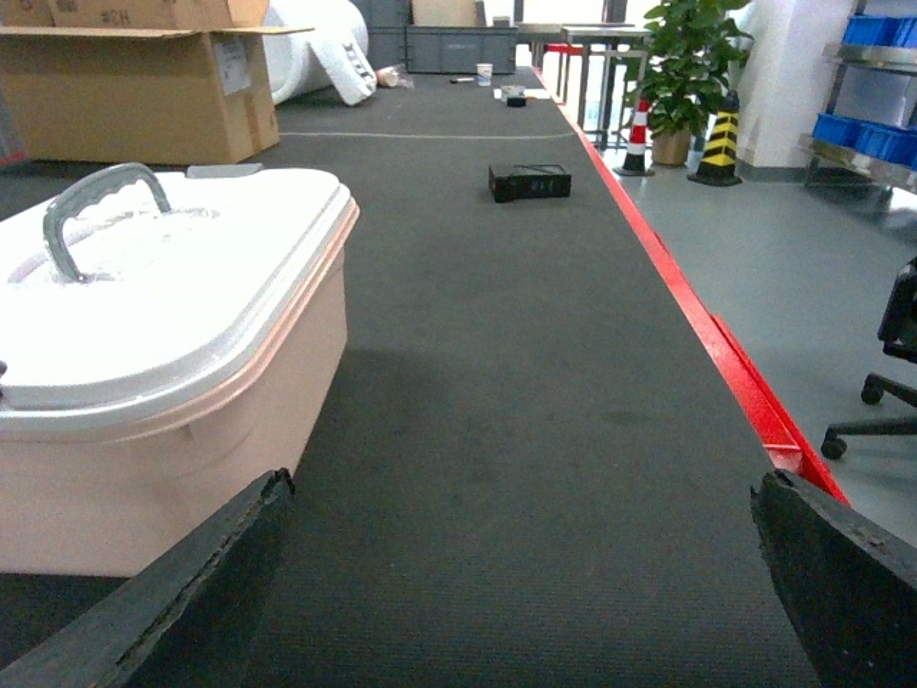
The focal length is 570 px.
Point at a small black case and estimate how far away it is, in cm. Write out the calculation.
Location: (527, 184)
Edge pixels: (489, 184), (570, 184)
Apparent span = 570 - 489 = 81 px
True span ≈ 14.8 cm
Depth = focal length × true span / apparent span = 570 × 14.8 / 81 = 104.1 cm
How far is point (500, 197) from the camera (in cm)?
99.5
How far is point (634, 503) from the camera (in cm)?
39.1
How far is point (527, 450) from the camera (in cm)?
43.7
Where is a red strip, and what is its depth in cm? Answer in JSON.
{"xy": [717, 346], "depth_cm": 57.2}
